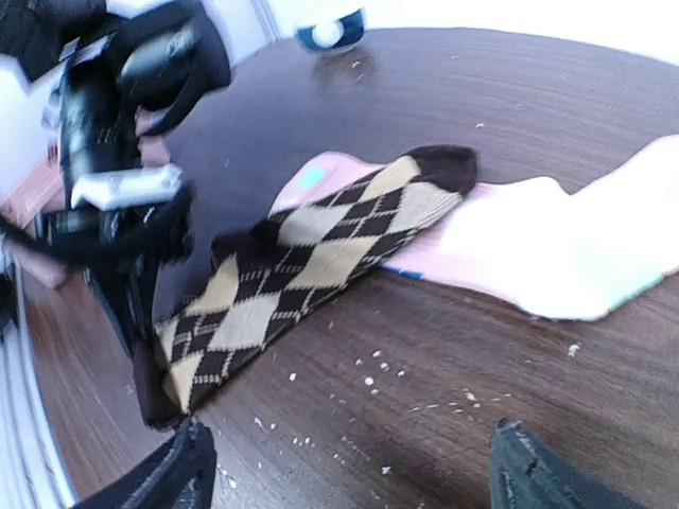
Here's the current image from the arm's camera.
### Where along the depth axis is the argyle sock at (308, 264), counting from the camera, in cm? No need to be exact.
22 cm

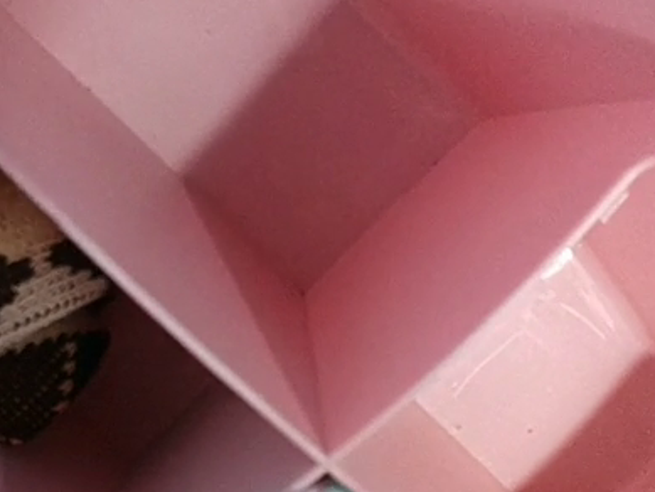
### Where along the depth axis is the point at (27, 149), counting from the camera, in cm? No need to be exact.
6 cm

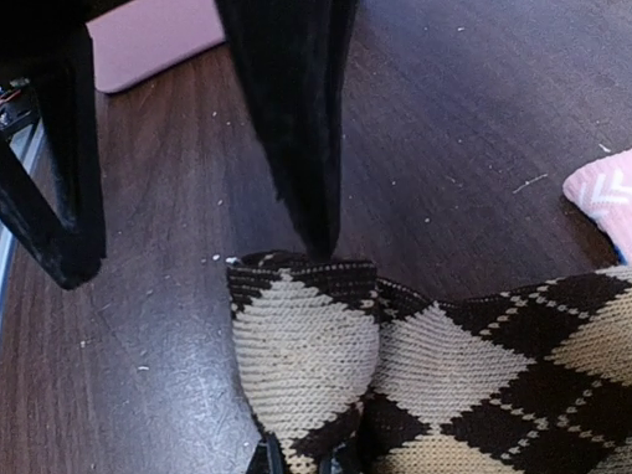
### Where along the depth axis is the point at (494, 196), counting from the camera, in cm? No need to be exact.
15 cm

